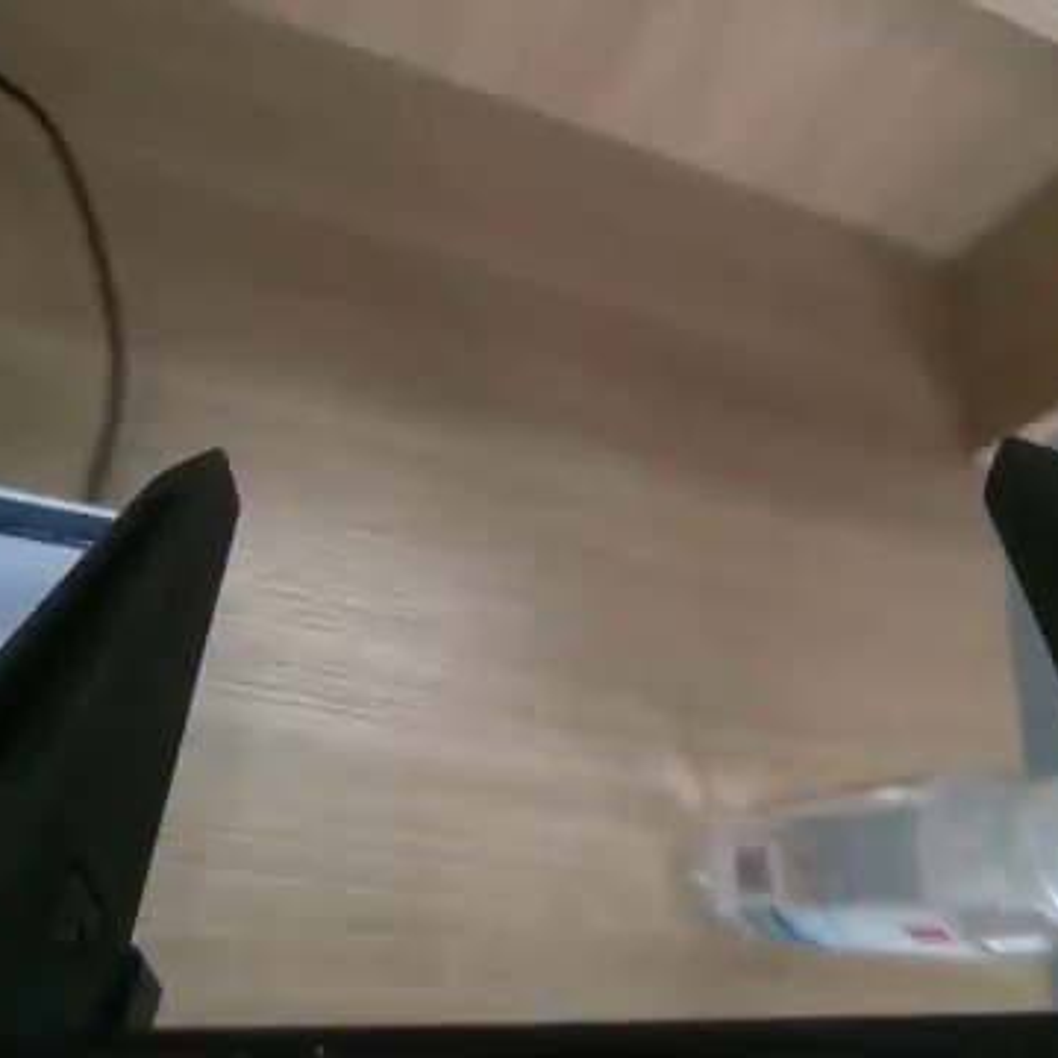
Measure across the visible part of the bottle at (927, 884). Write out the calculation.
Real size ≈ 5.3 cm
Opposite edges: (919, 783), (933, 955)
Size in the image = √((933 − 919)² + (955 − 783)²) = 173 px
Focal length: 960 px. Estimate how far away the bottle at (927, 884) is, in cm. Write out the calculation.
Depth = focal length × real size ÷ size in the image = 960 × 5.3 ÷ 173 = 29.4 cm
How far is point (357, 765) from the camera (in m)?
0.383
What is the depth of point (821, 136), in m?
0.547
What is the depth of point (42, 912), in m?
0.071
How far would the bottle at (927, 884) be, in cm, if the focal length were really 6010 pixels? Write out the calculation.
Depth = focal length × real size ÷ size in the image = 6010 × 5.3 ÷ 173 = 184.1 cm
